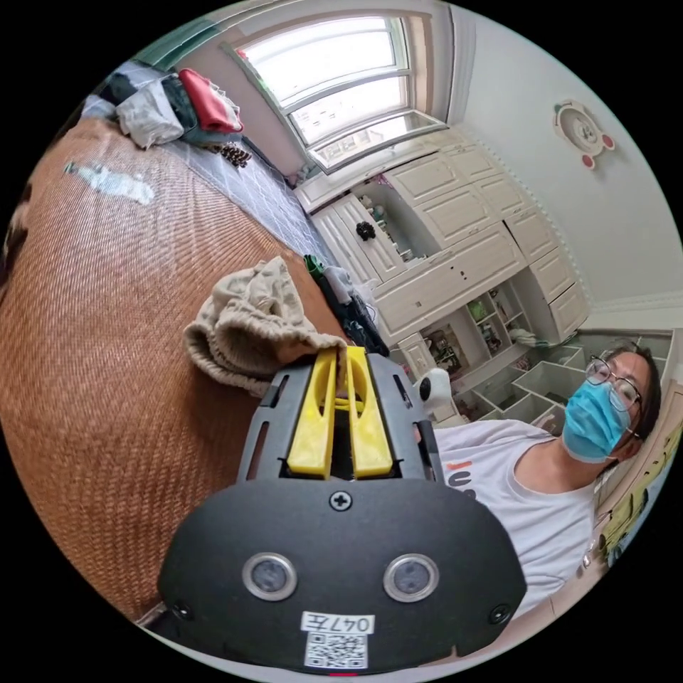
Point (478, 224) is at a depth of 1.6m.
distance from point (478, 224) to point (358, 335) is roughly 1.8m
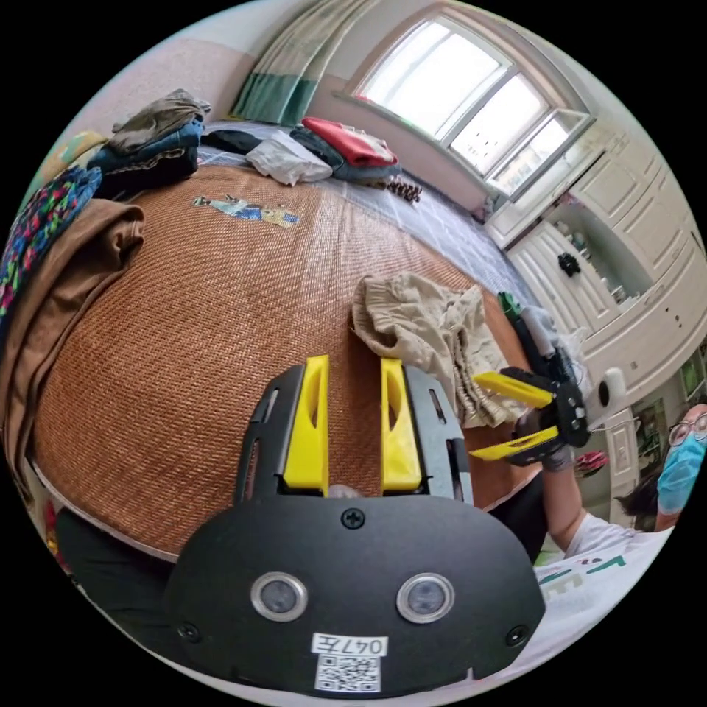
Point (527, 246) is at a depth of 1.4m.
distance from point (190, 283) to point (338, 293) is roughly 0.2m
